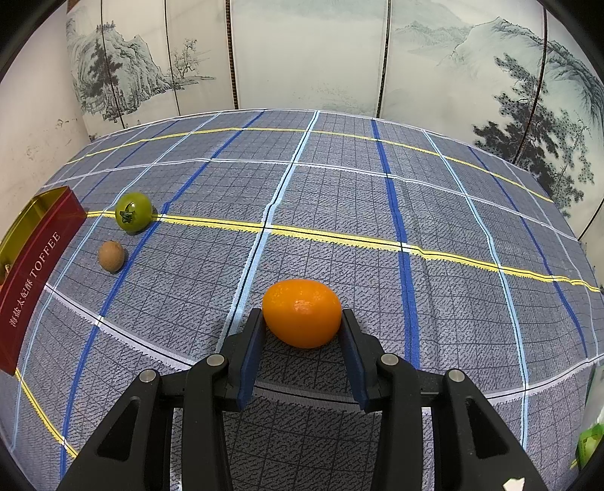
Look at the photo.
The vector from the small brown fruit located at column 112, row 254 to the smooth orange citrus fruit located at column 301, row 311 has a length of 15.3cm.
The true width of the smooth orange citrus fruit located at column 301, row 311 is 3.7cm.
